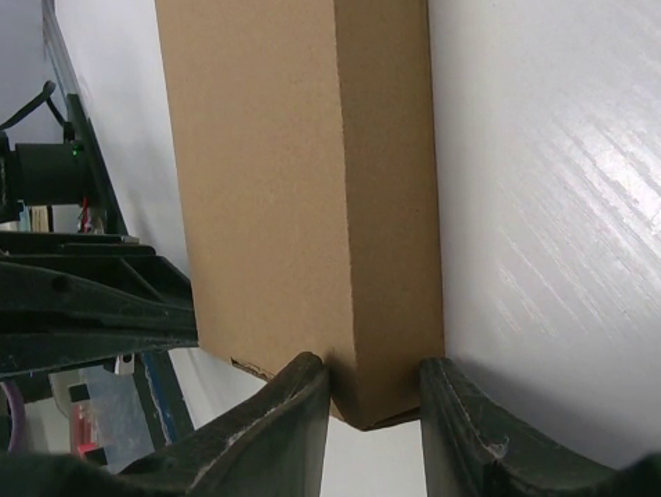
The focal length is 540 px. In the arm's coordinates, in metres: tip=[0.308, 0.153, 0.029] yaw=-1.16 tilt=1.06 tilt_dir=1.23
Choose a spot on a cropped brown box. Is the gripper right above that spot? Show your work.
Cropped brown box: pixel (298, 71)
Where the gripper would land: (375, 364)
Offset right in the image ≈ -0.025 m
Offset up in the image ≈ 0.077 m
Image right, in the arm's axes = (cos(yaw), sin(yaw)) = (cos(-1.16), sin(-1.16)) = (0.399, -0.917)
Image up, in the arm's axes = (-sin(yaw), cos(yaw)) = (0.917, 0.399)
Move = offset right × image right + offset up × image up = -0.025 × (0.399, -0.917) + 0.077 × (0.917, 0.399) = (0.061, 0.054) m
Goal = tip + move = (0.308, 0.153) + (0.061, 0.054) = (0.369, 0.207) m
Length of the move = √(0.061² + 0.054²) = 0.081 m
Lined up (within 0.02 m)? 0.081 ≥ 0.02, so no
